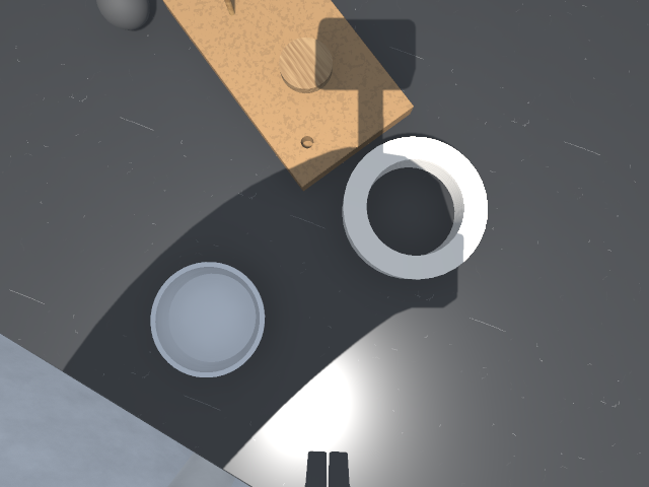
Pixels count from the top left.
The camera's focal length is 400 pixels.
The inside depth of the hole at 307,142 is 0.5 inches.
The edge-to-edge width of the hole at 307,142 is 0.4 inches.
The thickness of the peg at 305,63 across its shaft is 1.7 inches.
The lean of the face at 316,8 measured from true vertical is 90 degrees.
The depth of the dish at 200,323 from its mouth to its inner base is 0.5 inches.
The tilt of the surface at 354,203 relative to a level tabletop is 0 degrees.
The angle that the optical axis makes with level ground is 85 degrees.
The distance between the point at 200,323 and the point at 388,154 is 8.0 inches.
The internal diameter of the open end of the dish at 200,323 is 3.2 inches.
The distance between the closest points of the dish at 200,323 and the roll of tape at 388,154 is 3.3 inches.
